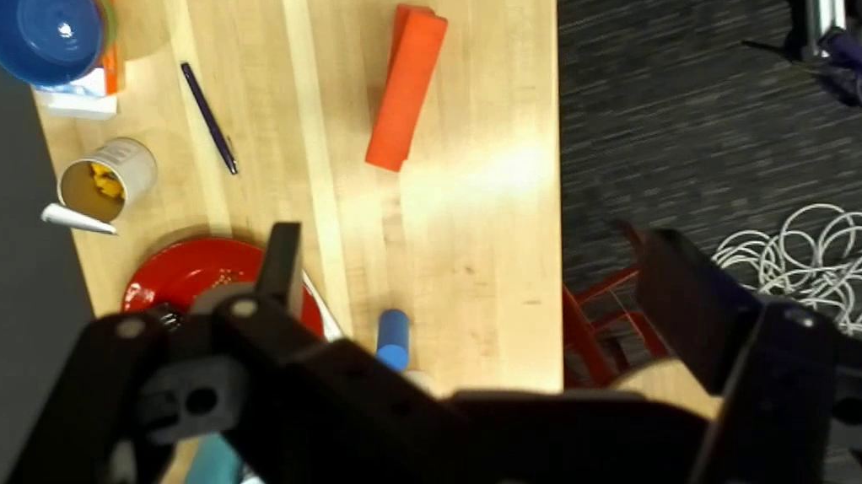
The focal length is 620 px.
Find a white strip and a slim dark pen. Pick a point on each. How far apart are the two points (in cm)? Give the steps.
White strip: pixel (75, 218), depth ≈ 65.9 cm
Slim dark pen: pixel (208, 117), depth ≈ 71.0 cm
Gap across the image ≈ 17.2 cm
Depth gap = 71.0 − 65.9 = 5.1 cm
Distance = √(gap across the image² + depth gap²) = √(17.2² + 5.1²) = 17.9 cm
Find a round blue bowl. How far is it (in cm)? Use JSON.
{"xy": [50, 24], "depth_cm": 65.2}
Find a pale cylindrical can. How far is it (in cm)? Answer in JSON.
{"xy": [134, 166], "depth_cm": 69.5}
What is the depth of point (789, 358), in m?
0.099
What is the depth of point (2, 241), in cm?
196.2
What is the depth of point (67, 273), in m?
1.979
